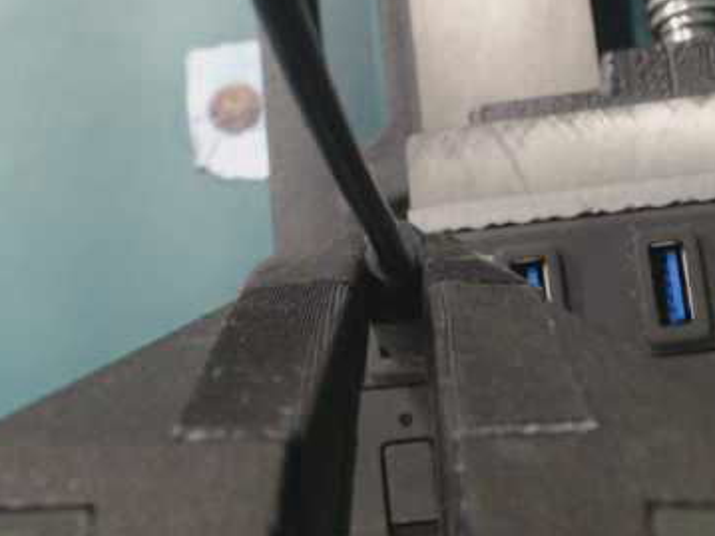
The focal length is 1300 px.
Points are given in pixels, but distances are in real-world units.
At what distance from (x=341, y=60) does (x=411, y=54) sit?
28 mm

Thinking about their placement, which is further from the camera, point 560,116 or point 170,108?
point 170,108

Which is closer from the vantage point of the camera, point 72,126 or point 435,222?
point 435,222

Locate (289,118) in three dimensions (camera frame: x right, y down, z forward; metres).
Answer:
(-0.014, -0.030, 0.260)

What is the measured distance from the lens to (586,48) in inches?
9.14

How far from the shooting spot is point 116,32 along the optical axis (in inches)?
10.94

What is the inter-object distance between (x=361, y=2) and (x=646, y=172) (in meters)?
0.10

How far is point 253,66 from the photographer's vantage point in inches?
10.70

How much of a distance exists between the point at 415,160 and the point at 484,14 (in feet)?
0.15

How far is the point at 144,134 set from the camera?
272mm

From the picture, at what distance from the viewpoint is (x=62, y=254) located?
0.881 feet

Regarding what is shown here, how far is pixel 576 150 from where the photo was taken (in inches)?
7.91

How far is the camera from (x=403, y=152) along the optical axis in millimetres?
249

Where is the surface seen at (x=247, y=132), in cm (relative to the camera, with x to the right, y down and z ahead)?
(-2.3, -2.8, 26.9)

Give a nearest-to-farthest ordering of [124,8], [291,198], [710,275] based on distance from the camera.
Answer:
[710,275] < [291,198] < [124,8]

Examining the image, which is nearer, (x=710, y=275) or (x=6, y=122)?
(x=710, y=275)

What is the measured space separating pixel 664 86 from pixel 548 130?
0.070ft

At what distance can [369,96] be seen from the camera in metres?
0.27

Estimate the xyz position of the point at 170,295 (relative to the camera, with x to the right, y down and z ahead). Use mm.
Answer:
(-38, 6, 263)

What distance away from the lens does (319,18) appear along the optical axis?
273 mm

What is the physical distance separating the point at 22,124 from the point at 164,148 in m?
0.03

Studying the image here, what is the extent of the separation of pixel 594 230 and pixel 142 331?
10.5 centimetres

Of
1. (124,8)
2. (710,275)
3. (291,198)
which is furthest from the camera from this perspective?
(124,8)
